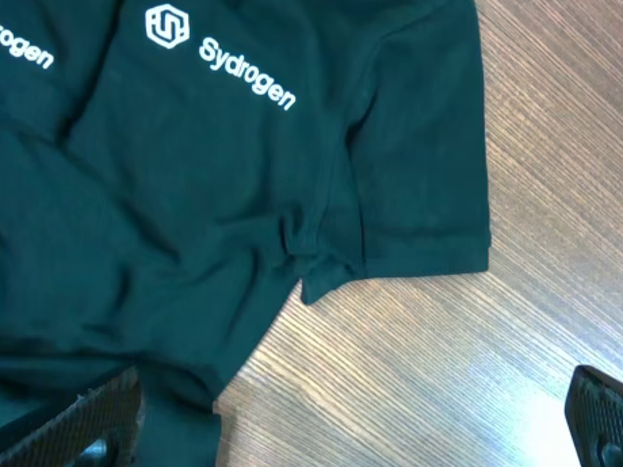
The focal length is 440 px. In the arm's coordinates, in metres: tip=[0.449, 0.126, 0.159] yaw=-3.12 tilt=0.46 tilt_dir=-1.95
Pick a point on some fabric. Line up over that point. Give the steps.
Fabric: pixel (202, 145)
Where the gripper would land: (306, 286)
Gap right in the picture ≈ -0.056 m
Gap up in the picture ≈ 0.075 m
Picture right, in the arm's axes = (cos(yaw), sin(yaw)) = (cos(-3.12), sin(-3.12)) = (-1.000, -0.022)
Picture up, in the arm's axes = (-sin(yaw), cos(yaw)) = (0.022, -1.000)
Move = gap right × picture right + gap up × picture up = -0.056 × (-1.000, -0.022) + 0.075 × (0.022, -1.000) = (0.058, -0.074) m
Goal = tip + move = (0.449, 0.126) + (0.058, -0.074) = (0.507, 0.052) m
Length of the move = √(0.058² + (-0.074)²) = 0.094 m
Already lined up (within 0.02 m)? 0.094 ≥ 0.02, so no
